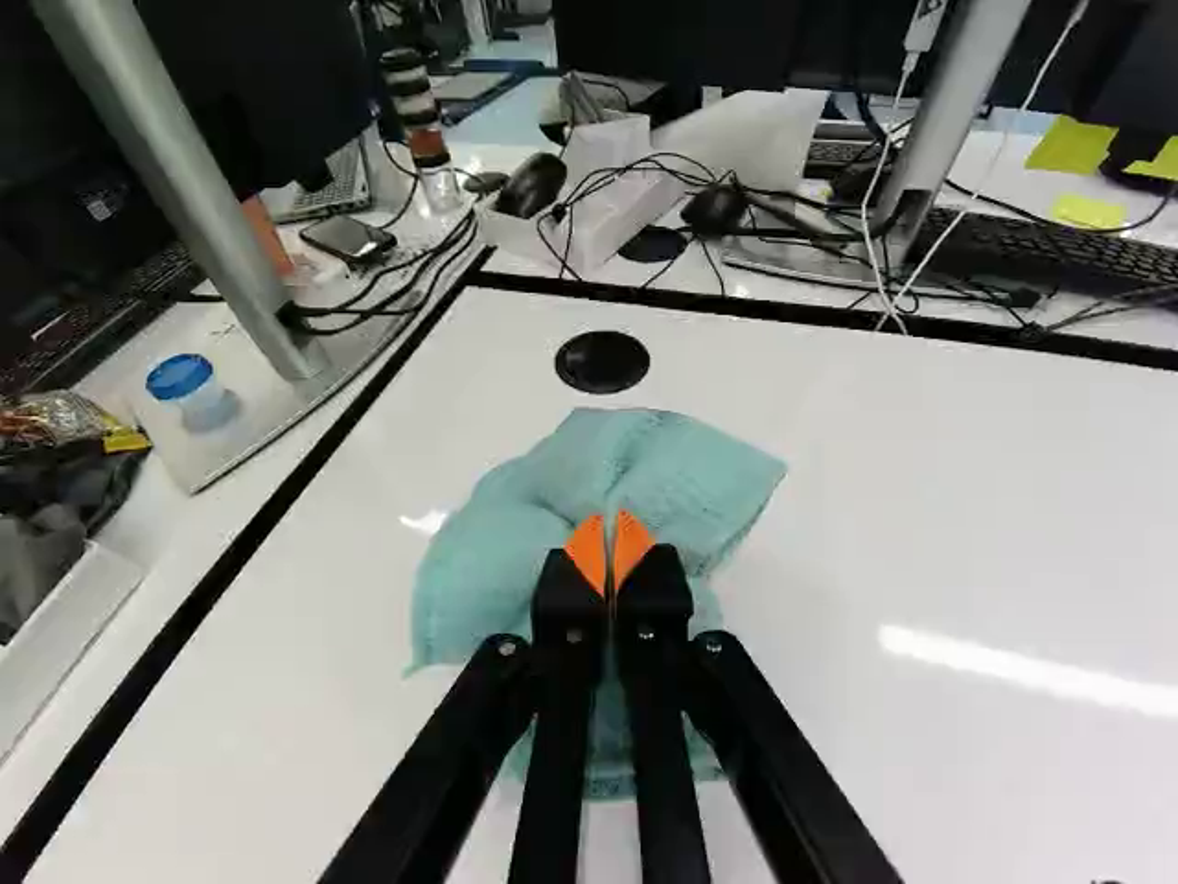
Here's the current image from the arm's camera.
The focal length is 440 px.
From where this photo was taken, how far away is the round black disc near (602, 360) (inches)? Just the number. 15.9
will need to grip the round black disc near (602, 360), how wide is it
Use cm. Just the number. 8.8
